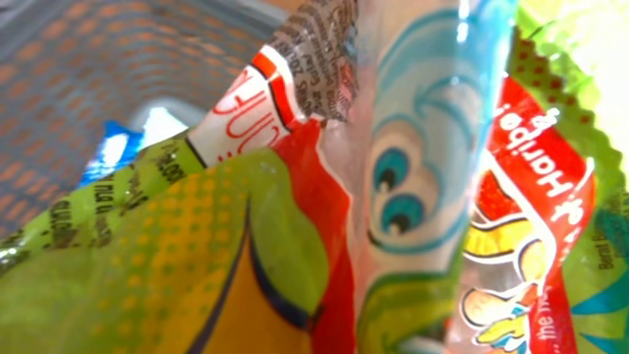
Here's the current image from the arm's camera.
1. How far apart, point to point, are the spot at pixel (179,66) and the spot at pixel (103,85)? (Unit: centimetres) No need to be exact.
roughly 11 cm
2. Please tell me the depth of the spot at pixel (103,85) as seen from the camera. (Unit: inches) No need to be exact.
roughly 18 in
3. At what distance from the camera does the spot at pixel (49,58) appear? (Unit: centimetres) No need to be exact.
roughly 36 cm
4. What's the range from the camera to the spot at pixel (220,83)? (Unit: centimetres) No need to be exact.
roughly 49 cm
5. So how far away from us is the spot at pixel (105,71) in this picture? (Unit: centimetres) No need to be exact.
roughly 44 cm
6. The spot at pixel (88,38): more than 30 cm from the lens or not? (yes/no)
yes
